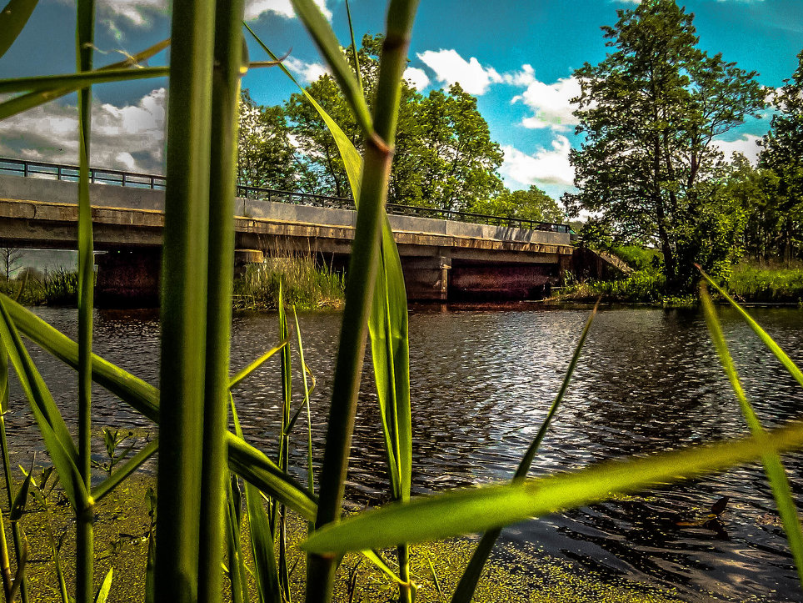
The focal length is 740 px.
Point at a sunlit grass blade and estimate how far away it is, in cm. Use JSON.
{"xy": [306, 403], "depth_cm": 74.8}
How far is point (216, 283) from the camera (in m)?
0.638
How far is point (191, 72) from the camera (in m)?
0.632
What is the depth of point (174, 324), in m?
0.635
